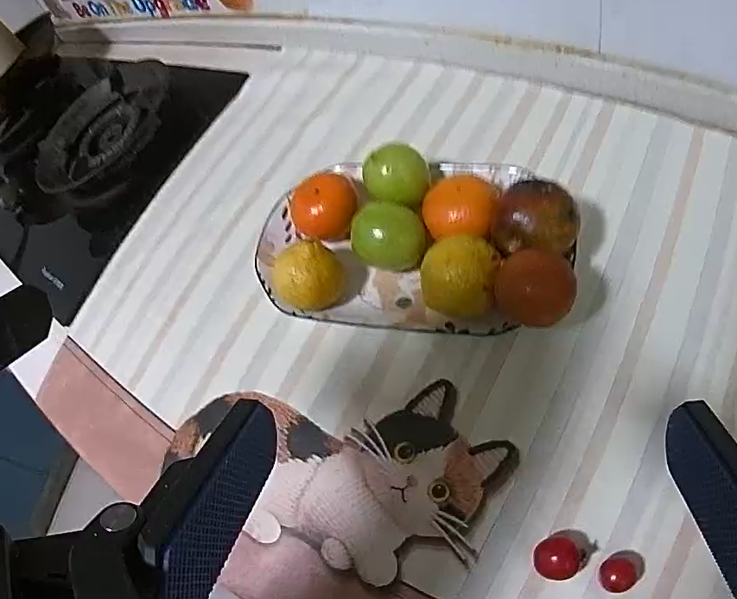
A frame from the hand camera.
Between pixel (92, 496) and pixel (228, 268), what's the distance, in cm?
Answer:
125.8
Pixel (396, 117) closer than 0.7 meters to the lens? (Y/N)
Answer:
Y
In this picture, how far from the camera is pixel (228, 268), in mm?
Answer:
517
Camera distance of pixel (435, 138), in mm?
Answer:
512
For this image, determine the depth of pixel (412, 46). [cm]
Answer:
55.5
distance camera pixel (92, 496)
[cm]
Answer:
136.4
